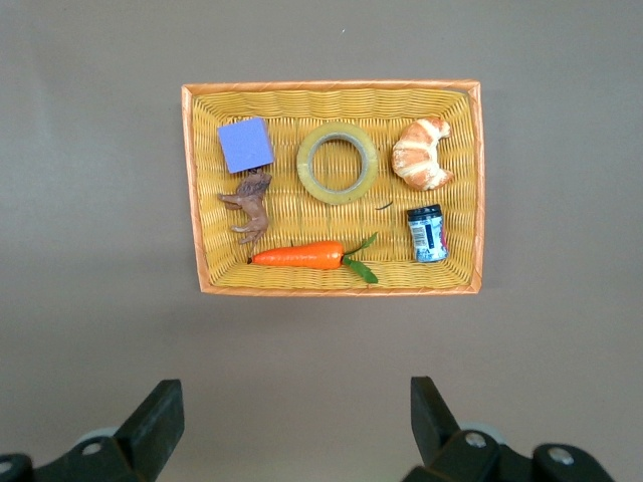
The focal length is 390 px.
which way does the tape move in the image to get to the small blue jar, up or down? Answer: Down.
Taking the purple cube @ (244, 140) as the fixed target, in which direction, right or left, must the small blue jar travel within the frame? Answer: Left.
If the gripper stays put, must the tape move to the right to align with it? Answer yes or no. Answer: No.
From the purple cube @ (244, 140), is the small blue jar down or up in the frame? Answer: Down.
